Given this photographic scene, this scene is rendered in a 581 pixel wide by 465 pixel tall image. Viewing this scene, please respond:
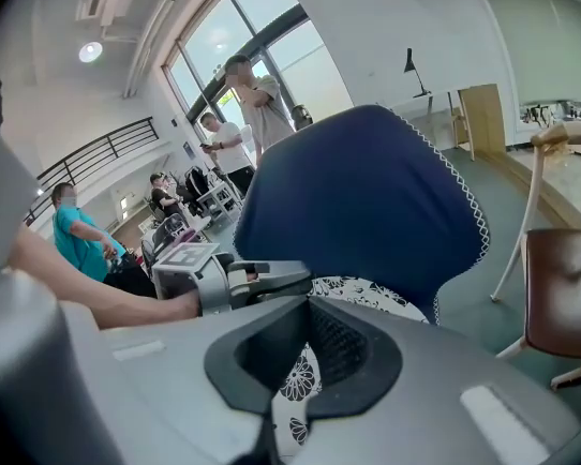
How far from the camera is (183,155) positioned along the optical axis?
3.320 meters

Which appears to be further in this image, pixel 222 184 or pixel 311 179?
pixel 222 184

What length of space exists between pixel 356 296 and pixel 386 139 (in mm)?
277

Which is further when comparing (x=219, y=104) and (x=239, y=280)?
(x=219, y=104)

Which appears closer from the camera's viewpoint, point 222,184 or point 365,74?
point 365,74

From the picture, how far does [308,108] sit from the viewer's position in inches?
79.77

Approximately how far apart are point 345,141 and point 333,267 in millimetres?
229

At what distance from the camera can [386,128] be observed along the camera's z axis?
0.549ft

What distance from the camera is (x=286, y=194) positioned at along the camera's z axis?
28.9 cm

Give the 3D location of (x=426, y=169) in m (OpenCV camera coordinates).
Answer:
(0.161, -0.073, 0.146)

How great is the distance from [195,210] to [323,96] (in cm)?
333.4

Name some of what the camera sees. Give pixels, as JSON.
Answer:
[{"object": "railed gallery", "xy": [113, 150]}]

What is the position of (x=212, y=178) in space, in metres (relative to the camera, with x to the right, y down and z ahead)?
(-1.634, -1.094, 3.126)

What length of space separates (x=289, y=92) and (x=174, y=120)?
9.041 ft

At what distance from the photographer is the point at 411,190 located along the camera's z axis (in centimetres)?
16.7

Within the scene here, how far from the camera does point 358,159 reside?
0.661 feet

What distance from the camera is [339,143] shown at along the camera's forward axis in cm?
21.2

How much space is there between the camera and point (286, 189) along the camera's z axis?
0.286 m
